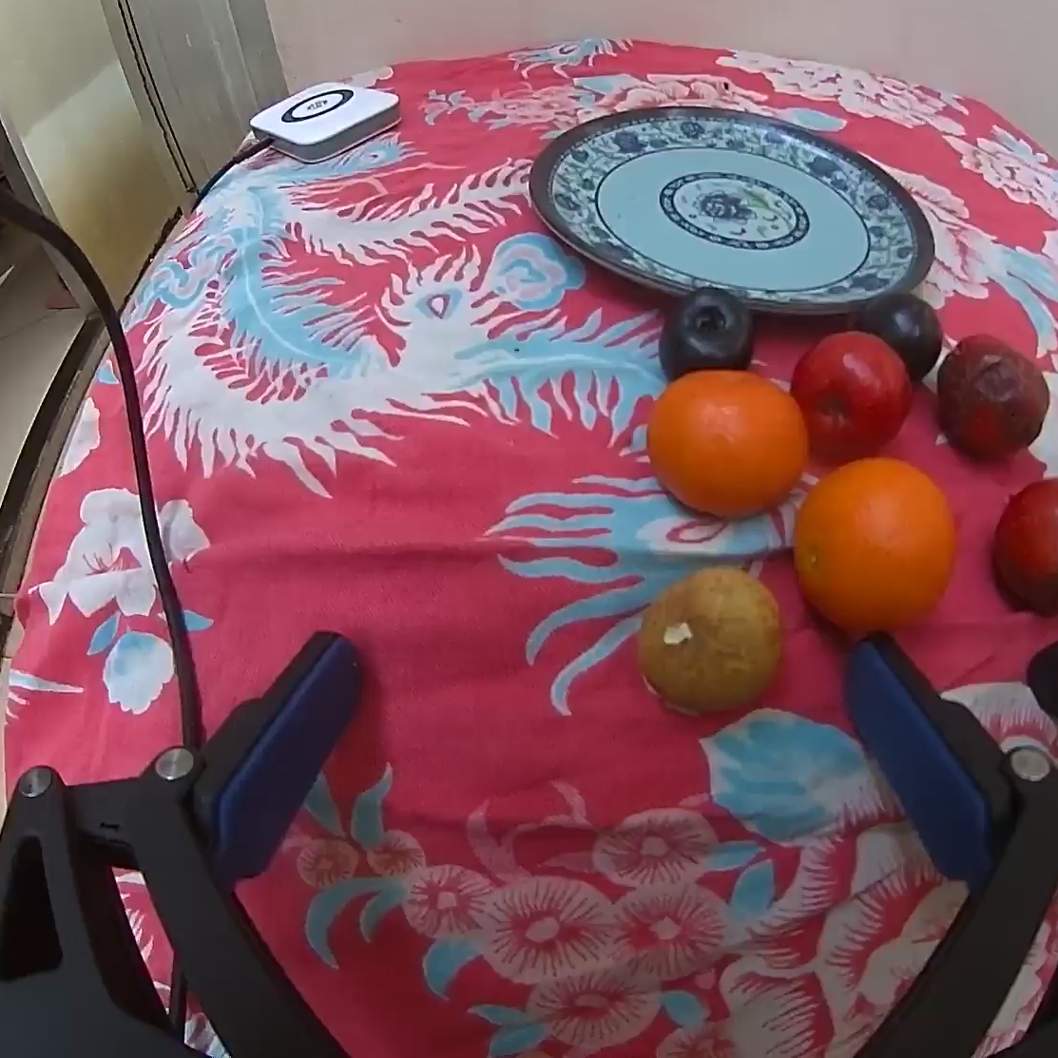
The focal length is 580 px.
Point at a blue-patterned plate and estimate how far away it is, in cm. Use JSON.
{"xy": [681, 197], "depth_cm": 20.1}
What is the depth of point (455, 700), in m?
0.107
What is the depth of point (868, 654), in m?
0.097
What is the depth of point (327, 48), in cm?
28.3
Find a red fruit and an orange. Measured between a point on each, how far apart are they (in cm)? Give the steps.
Red fruit: at (1055, 536), depth ≈ 10.1 cm
Orange: at (728, 446), depth ≈ 11.2 cm
Offset across the image ≈ 7.9 cm
Depth offset = 11.2 - 10.1 = 1.1 cm
Straight-line distance = √(offset across the image² + depth offset²) = √(7.9² + 1.1²) = 8.0 cm
